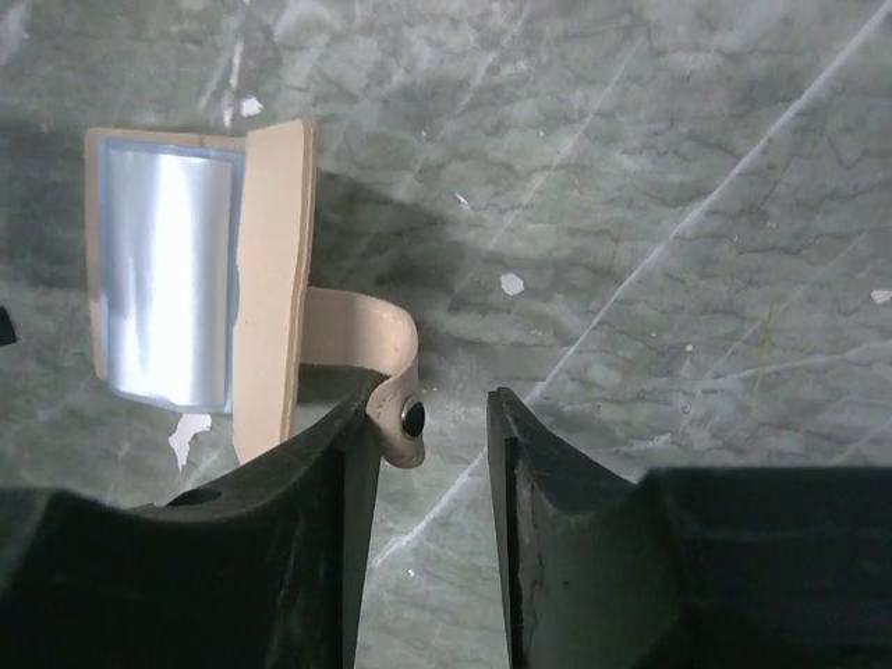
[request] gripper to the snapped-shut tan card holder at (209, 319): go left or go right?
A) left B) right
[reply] A
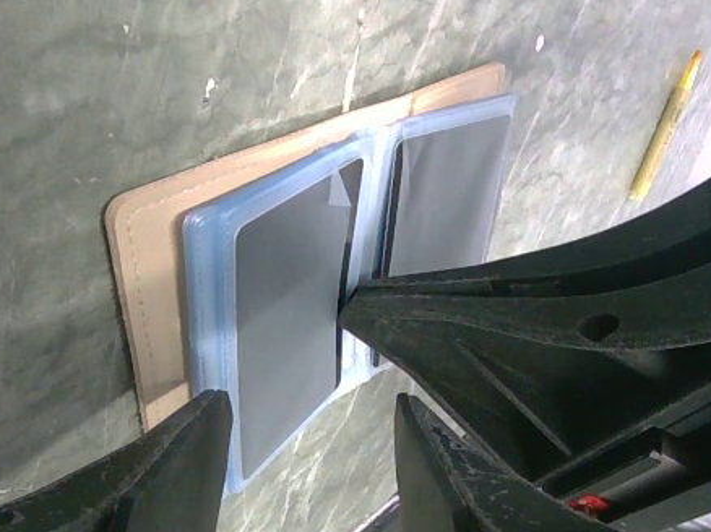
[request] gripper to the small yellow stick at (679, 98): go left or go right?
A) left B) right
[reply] B
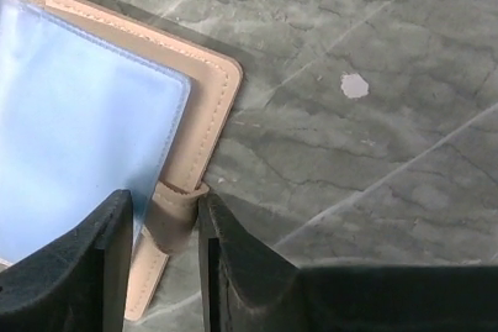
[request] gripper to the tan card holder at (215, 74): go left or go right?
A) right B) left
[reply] A
